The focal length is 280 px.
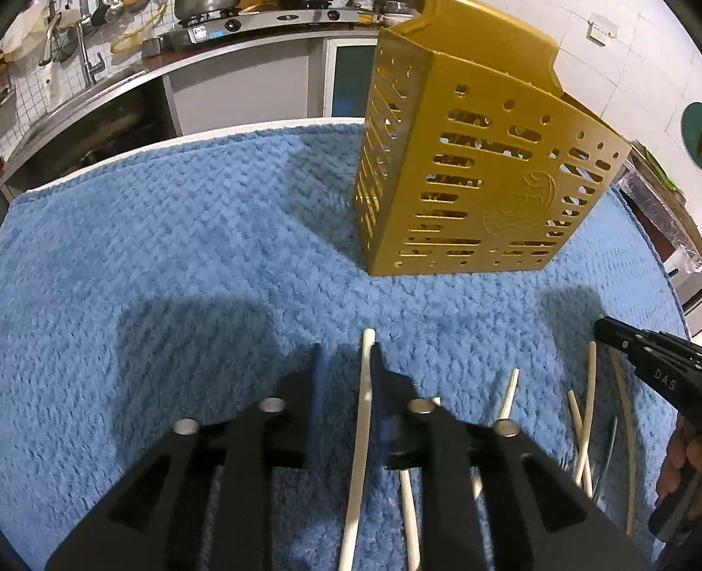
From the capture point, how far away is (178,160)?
0.715 ft

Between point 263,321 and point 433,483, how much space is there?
121mm

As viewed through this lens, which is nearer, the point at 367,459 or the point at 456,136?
the point at 456,136

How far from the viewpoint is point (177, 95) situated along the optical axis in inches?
22.97

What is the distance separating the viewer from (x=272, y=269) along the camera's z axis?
6.54 inches

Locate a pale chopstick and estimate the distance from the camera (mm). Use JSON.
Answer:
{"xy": [361, 431], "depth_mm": 122}

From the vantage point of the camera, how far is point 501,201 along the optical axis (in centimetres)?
12.8

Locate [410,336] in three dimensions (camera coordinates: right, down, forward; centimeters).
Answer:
(3.3, 2.9, 15.4)

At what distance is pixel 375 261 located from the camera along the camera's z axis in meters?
0.16

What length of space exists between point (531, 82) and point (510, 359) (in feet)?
0.62

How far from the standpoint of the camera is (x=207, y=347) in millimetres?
136

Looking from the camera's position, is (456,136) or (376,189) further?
(376,189)

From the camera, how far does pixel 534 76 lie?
4.84 inches

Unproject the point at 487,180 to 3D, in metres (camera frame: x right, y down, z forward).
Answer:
(0.064, -0.049, 0.115)

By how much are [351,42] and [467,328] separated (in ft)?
3.86

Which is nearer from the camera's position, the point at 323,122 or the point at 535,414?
the point at 535,414

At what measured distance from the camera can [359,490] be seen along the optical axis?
0.352ft

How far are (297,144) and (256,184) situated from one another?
0.07 meters
